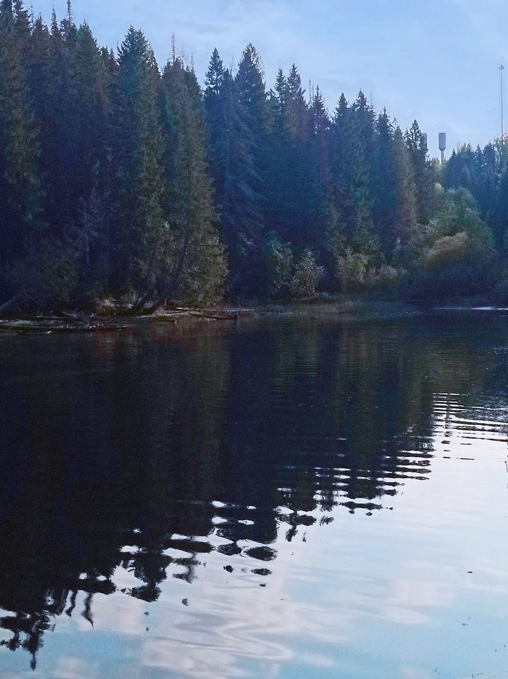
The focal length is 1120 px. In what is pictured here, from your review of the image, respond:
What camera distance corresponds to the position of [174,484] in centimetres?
1989

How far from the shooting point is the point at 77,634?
12091 mm

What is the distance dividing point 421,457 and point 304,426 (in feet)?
14.8

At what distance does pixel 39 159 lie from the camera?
258ft

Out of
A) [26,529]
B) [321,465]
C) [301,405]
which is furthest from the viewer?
[301,405]

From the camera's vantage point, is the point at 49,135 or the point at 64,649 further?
the point at 49,135

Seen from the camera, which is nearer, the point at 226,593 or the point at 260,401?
the point at 226,593

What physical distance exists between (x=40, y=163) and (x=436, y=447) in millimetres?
60153

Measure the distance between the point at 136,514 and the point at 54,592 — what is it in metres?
4.08

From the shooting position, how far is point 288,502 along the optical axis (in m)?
18.5

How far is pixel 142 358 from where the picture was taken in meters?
45.0

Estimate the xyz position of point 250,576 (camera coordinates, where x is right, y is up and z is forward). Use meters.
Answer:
(-0.02, -2.96, 14.14)

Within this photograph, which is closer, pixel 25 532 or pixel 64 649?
pixel 64 649

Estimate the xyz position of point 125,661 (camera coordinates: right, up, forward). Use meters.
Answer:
(-1.24, -3.15, 11.20)

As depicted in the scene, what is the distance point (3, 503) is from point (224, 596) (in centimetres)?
609

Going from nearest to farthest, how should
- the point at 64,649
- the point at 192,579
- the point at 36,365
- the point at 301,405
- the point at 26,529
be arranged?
the point at 64,649 < the point at 192,579 < the point at 26,529 < the point at 301,405 < the point at 36,365

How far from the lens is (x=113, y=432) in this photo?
83.5 feet

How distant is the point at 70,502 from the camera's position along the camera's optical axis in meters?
18.3

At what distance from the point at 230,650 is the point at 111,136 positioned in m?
72.5

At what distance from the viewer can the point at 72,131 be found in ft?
264

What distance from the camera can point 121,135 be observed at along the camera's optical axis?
80.8 metres

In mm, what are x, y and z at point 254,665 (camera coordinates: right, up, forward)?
(20, -3169, 10995)

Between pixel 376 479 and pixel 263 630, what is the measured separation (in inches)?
350
